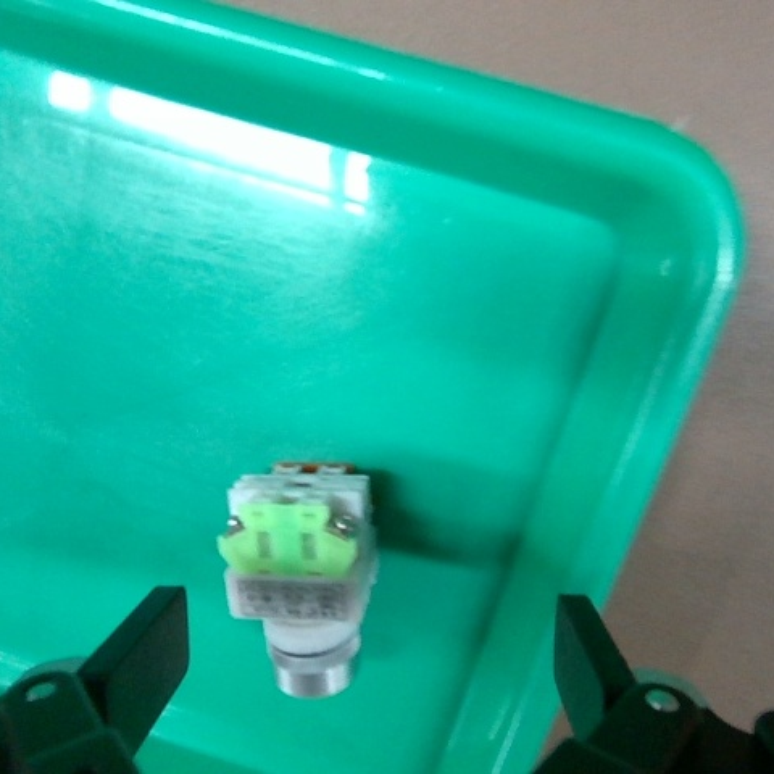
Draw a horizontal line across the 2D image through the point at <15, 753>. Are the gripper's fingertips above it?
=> Yes.
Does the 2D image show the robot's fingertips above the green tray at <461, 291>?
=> No.
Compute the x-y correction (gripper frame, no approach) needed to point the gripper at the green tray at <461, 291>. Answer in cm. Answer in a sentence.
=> The alignment correction needed for the green tray at <461, 291> in the gripper frame is 2.4 cm right and 8.9 cm up.
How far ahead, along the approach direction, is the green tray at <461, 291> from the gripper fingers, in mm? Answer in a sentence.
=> The along-axis distance from the fingertips to the green tray at <461, 291> works out to 14 mm.
